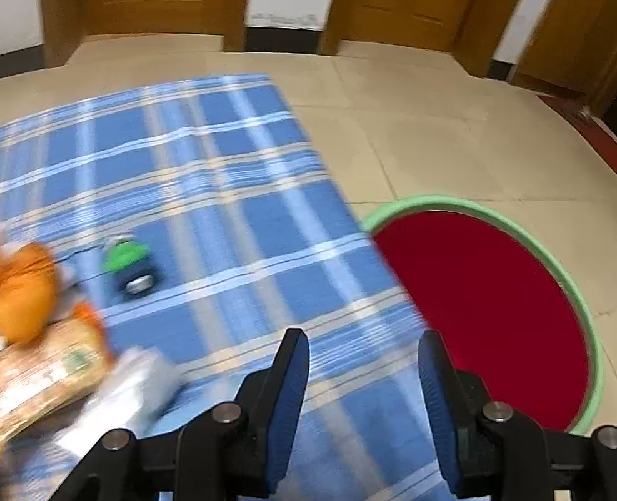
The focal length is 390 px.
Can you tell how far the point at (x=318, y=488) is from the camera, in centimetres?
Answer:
16.1 cm
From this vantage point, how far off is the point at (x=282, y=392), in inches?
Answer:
3.5 in
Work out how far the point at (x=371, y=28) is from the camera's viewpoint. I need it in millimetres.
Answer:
1781 mm
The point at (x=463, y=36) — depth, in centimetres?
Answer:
184.5 cm
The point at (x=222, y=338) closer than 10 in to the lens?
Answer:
yes
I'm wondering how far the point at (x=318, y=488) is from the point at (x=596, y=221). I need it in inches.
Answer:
62.4 in
